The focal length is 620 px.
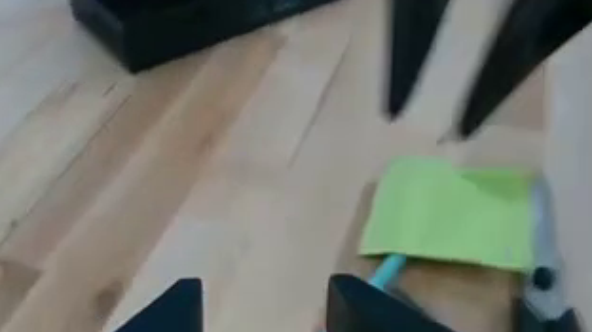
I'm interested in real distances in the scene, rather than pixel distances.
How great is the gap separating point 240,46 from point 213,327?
249 millimetres

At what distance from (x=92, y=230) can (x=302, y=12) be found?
0.887ft

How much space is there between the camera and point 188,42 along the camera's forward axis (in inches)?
17.53

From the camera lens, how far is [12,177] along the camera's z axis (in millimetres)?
336

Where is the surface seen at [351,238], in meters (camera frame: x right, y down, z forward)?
(0.027, 0.036, 0.311)

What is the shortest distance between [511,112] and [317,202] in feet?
0.48

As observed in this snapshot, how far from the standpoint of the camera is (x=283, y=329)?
0.27 metres

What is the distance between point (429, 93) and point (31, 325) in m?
0.28

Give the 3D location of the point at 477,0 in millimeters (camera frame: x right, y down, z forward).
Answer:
(142, -131, 520)

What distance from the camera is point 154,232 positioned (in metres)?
0.31

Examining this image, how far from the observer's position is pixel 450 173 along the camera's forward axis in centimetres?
34.1

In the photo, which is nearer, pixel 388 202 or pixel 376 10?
pixel 388 202

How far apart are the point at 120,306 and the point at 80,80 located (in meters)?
0.20

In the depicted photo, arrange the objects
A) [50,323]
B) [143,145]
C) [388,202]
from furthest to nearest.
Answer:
1. [143,145]
2. [388,202]
3. [50,323]

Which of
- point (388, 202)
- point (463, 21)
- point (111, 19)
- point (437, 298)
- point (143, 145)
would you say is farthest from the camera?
point (463, 21)

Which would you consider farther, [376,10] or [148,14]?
[376,10]

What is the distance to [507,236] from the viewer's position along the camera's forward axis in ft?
1.00

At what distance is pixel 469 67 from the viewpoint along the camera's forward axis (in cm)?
44.1

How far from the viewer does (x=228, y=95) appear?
15.96 inches

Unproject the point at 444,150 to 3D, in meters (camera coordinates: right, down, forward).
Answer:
(0.084, -0.008, 0.368)

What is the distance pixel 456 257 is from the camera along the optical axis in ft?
0.96

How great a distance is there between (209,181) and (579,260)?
18.7 cm

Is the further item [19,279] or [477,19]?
[477,19]
